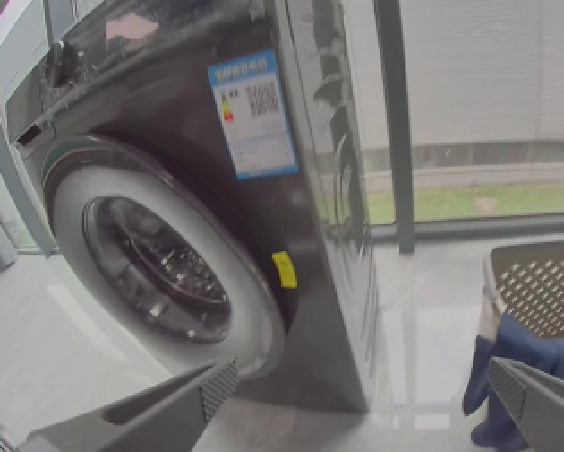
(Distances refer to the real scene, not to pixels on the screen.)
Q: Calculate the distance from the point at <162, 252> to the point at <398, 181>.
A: 28.3 inches
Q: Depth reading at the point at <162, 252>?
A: 21.9 inches
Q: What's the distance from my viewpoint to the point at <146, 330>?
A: 21.8 inches
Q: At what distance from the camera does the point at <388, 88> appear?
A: 27.5 inches
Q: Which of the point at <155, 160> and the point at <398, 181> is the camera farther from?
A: the point at <398, 181>
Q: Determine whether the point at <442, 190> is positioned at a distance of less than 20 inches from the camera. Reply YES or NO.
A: NO
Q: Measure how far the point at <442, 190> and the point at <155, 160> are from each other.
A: 40.6 inches
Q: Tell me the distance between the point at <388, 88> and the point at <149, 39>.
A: 27.0 inches
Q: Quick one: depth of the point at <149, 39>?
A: 8.6 inches
